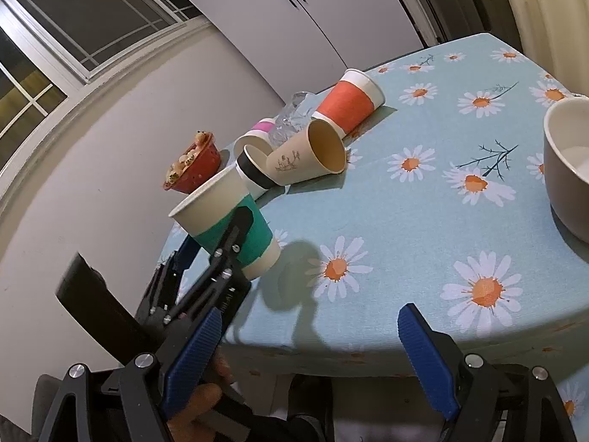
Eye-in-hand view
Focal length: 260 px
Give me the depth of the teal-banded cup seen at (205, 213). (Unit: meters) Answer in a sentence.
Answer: The teal-banded cup seen at (205, 213) sits 0.189 meters from the camera.
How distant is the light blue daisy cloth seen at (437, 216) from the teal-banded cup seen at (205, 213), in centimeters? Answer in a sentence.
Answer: The Euclidean distance from the teal-banded cup seen at (205, 213) to the light blue daisy cloth seen at (437, 216) measures 18.8 centimeters.
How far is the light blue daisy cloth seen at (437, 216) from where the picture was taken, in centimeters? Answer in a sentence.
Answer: Relative to the camera, the light blue daisy cloth seen at (437, 216) sits at a depth of 20.2 centimeters.
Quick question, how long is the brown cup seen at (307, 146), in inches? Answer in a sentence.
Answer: From one end to the other, the brown cup seen at (307, 146) is roughly 3.9 inches.
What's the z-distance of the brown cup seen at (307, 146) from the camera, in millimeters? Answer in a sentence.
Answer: The camera sees the brown cup seen at (307, 146) at a depth of 272 millimeters.
